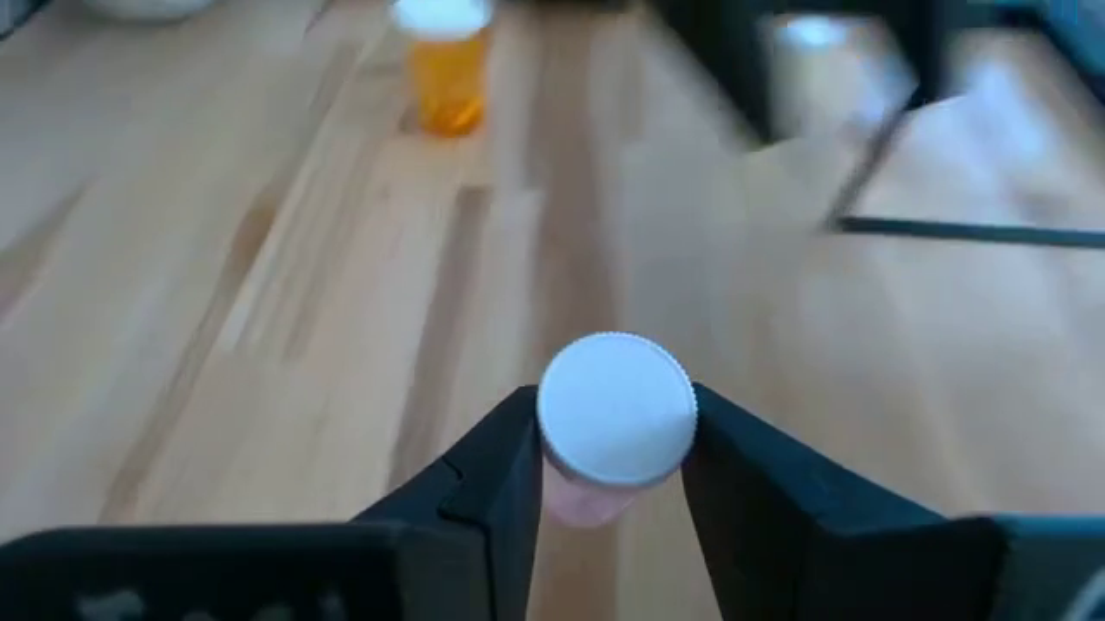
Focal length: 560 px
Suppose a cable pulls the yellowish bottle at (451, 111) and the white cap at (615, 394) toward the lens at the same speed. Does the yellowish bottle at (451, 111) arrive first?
No

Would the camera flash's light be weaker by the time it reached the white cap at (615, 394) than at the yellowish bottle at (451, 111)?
No

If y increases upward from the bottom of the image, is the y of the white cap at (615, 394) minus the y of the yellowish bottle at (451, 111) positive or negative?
Negative

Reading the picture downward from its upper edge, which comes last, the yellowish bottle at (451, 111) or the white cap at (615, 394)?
The white cap

